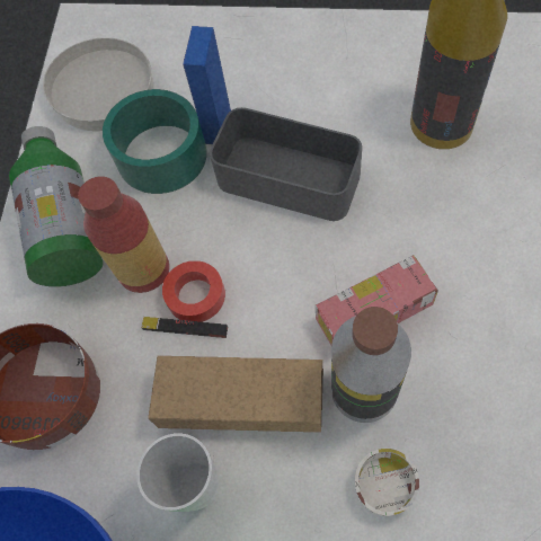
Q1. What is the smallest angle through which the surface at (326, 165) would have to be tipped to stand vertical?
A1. About 89 degrees.

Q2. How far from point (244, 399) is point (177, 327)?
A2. About 104 mm.

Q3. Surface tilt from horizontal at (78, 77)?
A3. About 0 degrees.

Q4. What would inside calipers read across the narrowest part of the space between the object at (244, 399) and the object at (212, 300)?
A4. About 43 mm.

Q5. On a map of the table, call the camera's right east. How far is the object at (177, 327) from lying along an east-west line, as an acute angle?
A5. About 8 degrees.

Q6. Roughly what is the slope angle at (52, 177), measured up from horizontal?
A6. About 23 degrees.

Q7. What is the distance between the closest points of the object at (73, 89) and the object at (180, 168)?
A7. About 10 mm.

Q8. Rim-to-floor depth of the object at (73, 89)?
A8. About 15 mm.

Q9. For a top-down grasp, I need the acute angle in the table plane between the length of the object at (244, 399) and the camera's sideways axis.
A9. About 4 degrees.

